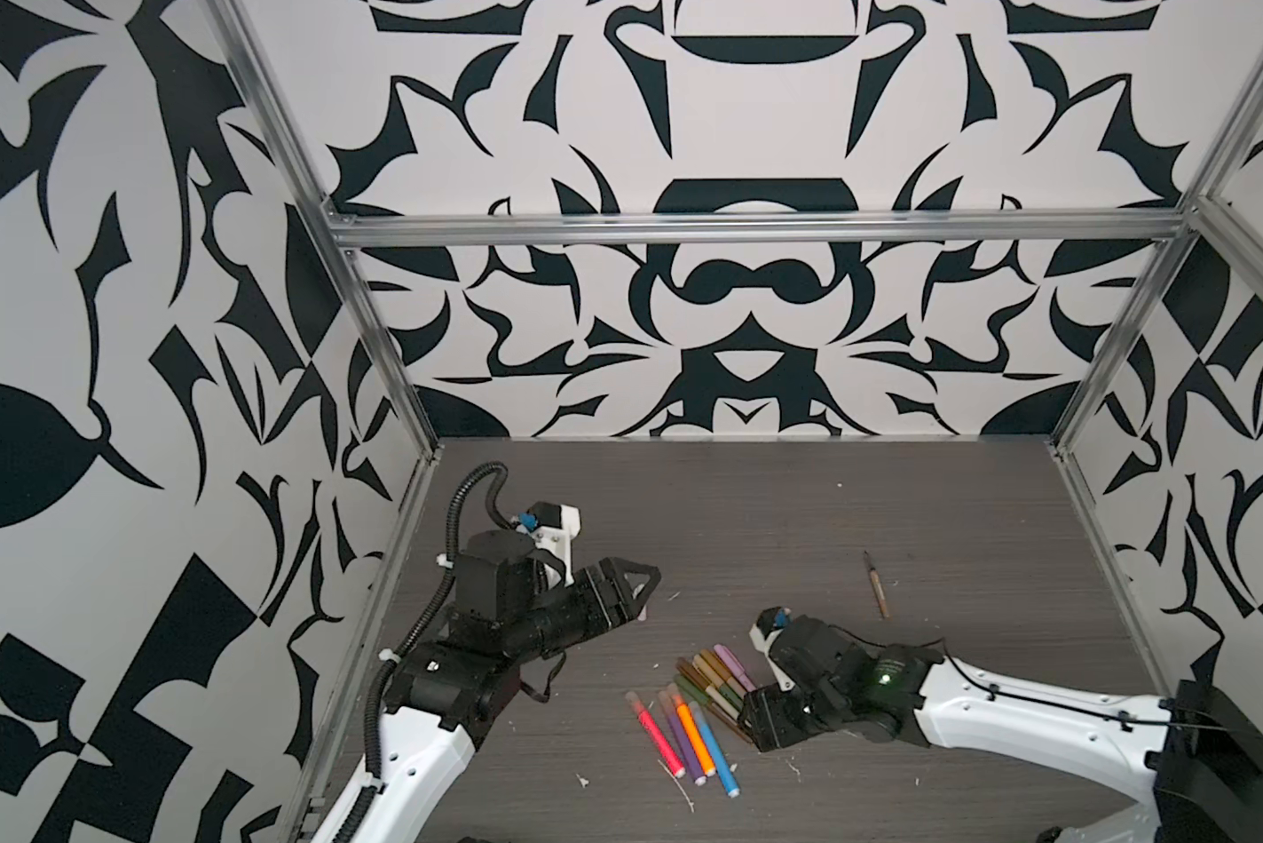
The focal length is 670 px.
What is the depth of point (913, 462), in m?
1.23
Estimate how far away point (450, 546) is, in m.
0.55
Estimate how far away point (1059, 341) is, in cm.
112.4
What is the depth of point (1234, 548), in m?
0.87
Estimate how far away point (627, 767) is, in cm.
86.9
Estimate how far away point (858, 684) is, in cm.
63.8
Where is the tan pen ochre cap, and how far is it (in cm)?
(877, 583), 103.0 cm
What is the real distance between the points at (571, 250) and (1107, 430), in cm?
93.6
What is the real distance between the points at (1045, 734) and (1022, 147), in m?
0.77
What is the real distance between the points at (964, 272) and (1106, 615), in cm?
56.5
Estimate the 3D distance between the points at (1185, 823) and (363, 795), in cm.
53.5
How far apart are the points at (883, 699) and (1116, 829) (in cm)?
22.2
